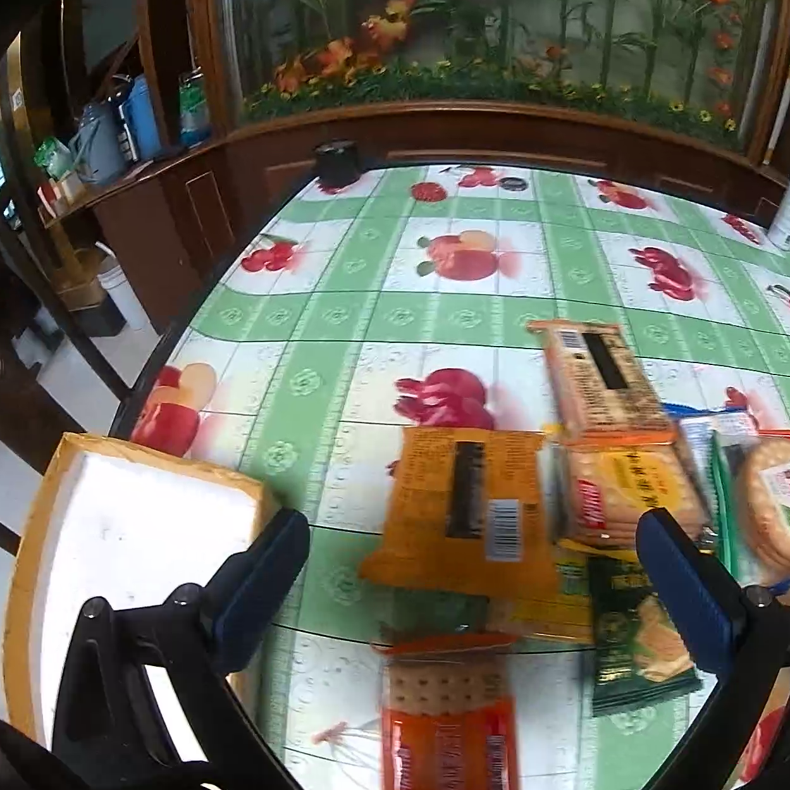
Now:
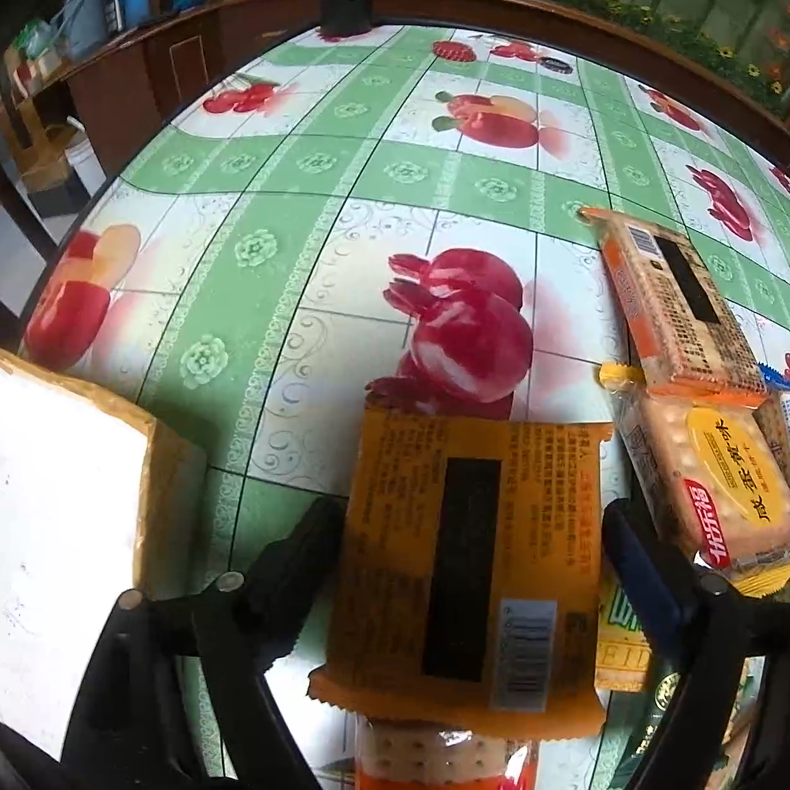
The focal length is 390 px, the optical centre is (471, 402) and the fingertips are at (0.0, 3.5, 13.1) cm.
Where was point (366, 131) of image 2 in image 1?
[369, 284]
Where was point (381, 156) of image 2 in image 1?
[382, 305]
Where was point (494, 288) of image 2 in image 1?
[466, 393]
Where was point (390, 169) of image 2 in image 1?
[389, 315]
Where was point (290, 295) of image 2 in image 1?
[333, 413]
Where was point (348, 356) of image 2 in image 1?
[374, 449]
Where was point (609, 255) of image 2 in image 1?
[549, 353]
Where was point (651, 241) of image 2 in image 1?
[577, 338]
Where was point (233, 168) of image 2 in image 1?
[276, 321]
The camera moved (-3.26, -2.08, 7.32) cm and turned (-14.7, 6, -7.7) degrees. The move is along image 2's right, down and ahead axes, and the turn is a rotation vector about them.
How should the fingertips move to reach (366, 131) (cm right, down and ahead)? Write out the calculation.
Match in image 1: (369, 284)
Lens distortion: too large to triangulate
Depth by eye ≈ 18.7 cm
Right of the camera ≈ -6.3 cm
Down from the camera ≈ -16.4 cm
From the fingertips = (right, down, depth) - fingertips = (-6.3, -16.4, 18.7) - (0.0, 3.5, 13.1) = (-6.3, -19.9, 5.6) cm
Would closing now pinch that exact spot? no
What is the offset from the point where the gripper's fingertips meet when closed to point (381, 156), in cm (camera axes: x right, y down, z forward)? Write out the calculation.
Match in image 1: (382, 305)
Lens distortion: too large to triangulate
Depth by eye ≈ 17.9 cm
Right of the camera ≈ -5.0 cm
Down from the camera ≈ -13.5 cm
From the fingertips = (right, down, depth) - fingertips = (-5.0, -13.5, 17.9) - (0.0, 3.5, 13.1) = (-5.0, -17.0, 4.8) cm
Would closing now pinch that exact spot? no
